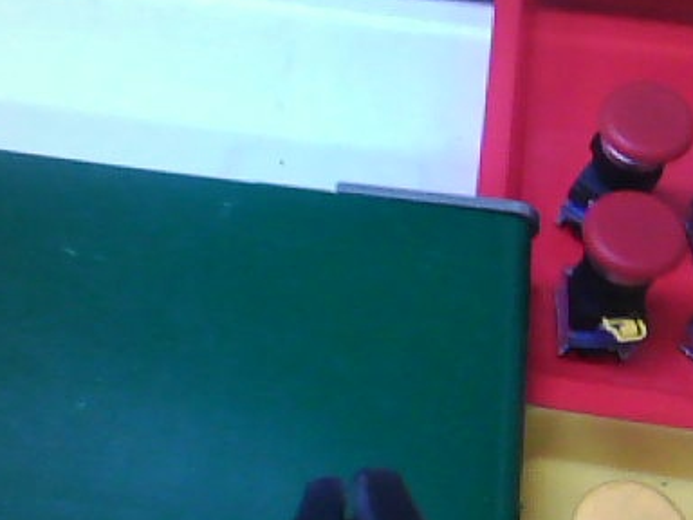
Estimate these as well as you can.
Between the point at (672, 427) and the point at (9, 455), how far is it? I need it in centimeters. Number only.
24.6
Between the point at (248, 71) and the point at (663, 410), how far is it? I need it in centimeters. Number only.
26.4
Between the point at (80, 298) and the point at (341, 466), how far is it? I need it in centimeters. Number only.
11.5
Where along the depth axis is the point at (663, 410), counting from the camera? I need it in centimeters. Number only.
34.6
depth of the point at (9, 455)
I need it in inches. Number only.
11.7
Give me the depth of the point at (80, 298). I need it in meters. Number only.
0.327
